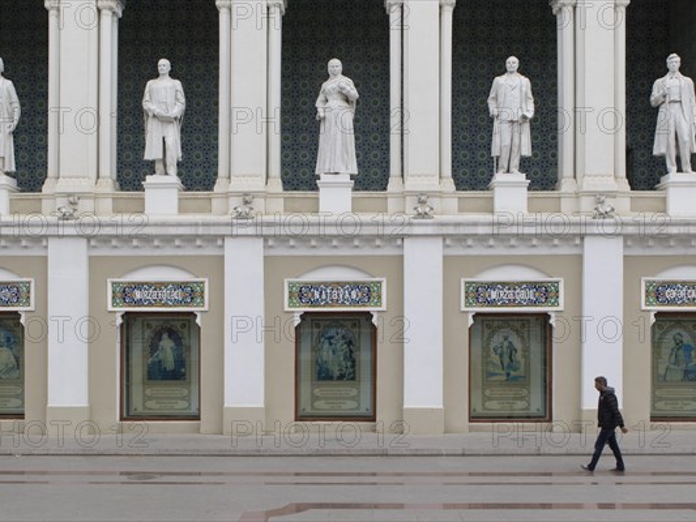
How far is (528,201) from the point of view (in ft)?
74.5

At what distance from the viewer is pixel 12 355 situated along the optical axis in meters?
23.0

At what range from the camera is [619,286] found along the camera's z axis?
72.6 feet

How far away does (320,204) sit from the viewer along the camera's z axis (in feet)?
73.8

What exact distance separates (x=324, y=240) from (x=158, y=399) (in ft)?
15.6

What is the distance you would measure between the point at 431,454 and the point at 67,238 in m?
8.45

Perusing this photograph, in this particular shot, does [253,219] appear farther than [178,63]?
No

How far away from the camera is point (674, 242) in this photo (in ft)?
73.1

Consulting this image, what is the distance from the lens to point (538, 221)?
2207cm

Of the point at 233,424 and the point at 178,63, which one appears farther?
the point at 178,63

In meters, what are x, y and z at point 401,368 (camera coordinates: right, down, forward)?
(1.08, 2.17, 22.35)

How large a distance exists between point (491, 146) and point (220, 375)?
26.1ft

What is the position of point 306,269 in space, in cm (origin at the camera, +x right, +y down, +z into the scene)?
(-84, 17, 2238)

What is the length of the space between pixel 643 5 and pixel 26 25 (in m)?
14.6

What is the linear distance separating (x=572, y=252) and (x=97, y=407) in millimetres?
10086

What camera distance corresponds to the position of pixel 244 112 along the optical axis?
74.3ft

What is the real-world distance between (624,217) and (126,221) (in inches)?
394

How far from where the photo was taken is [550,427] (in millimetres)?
22507

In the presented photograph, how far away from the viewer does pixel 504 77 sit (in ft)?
74.7

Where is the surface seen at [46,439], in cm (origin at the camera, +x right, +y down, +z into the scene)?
(-594, 351, 2190)
